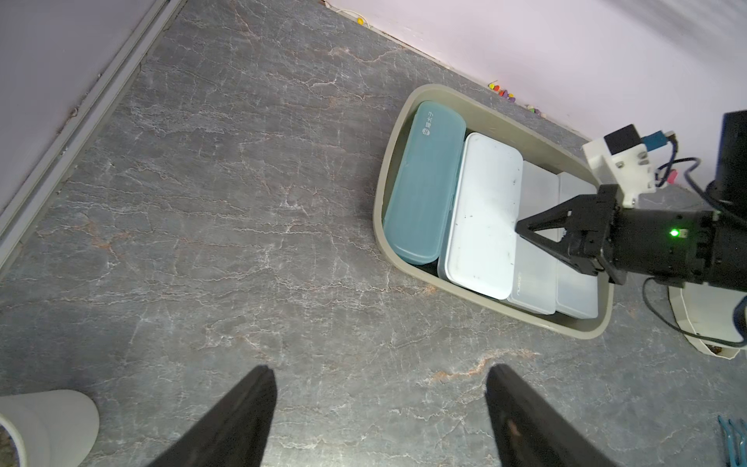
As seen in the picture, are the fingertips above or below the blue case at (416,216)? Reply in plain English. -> The fingertips appear below the blue case at (416,216) in the picture.
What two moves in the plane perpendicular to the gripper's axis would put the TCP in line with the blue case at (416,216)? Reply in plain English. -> In the gripper's frame, pointing the fingers straight at the blue case at (416,216) calls for a shift of 49 mm to the right and 41 mm down.
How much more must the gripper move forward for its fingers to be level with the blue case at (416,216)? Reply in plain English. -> Along the gripper's pointing direction, the blue case at (416,216) lies ahead of the fingertips by 227 mm.
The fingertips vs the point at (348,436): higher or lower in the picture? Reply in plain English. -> The fingertips are higher in the picture.
